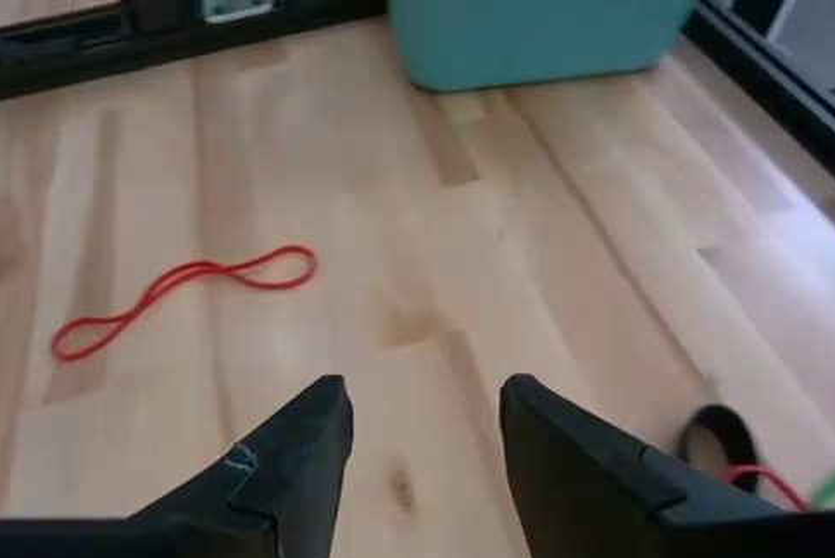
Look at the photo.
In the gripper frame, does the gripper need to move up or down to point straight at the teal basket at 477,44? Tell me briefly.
It's up in the gripper's frame.
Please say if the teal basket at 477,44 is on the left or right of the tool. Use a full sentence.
In this image, the teal basket at 477,44 sits on the gripper's right.
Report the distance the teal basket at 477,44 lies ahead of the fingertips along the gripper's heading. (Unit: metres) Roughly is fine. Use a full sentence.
Along where the gripper points, the separation between its tips and the teal basket at 477,44 is 0.28 m.
